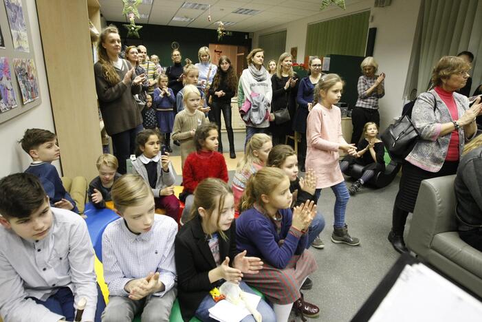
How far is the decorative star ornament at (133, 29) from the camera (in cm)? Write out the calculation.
Endpoints: (123, 26), (142, 26)
Physical size ~ 27.1 cm
Size in the image = 142 - 123 = 19 px
Focal length ~ 290 px
Depth = focal length * physical size / size in the image = 290 * 27.1 / 19 = 413.6 cm
